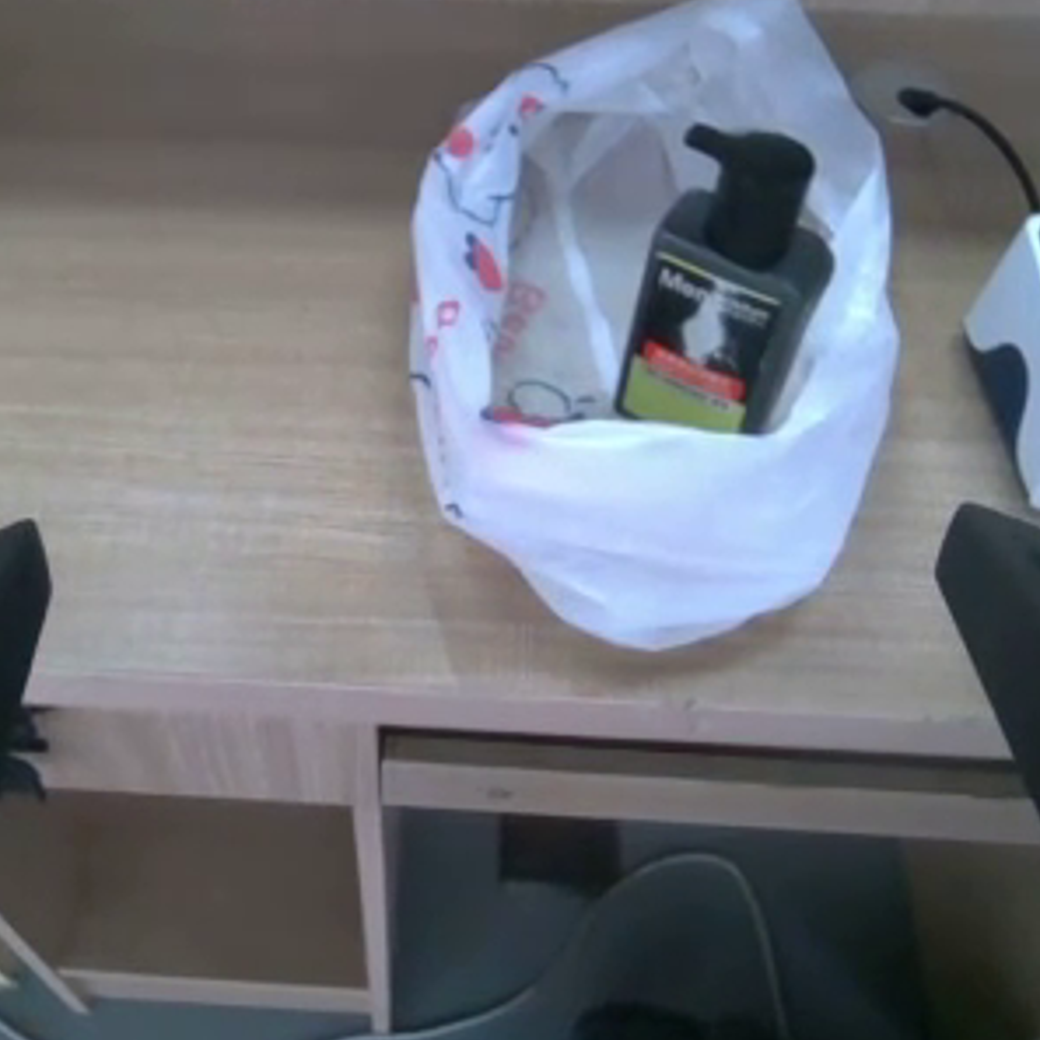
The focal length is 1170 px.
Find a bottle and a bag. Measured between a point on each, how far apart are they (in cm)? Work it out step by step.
Bottle: pixel (737, 278), depth ≈ 42.1 cm
Bag: pixel (667, 527), depth ≈ 39.6 cm
Difference across the image ≈ 9.7 cm
Depth difference = 42.1 - 39.6 = 2.5 cm
Distance = sqrt(difference across the image^2 + depth difference^2) = sqrt(9.7^2 + 2.5^2) = 10.0 cm
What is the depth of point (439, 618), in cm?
45.0
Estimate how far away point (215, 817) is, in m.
1.023
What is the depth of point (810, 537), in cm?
42.0
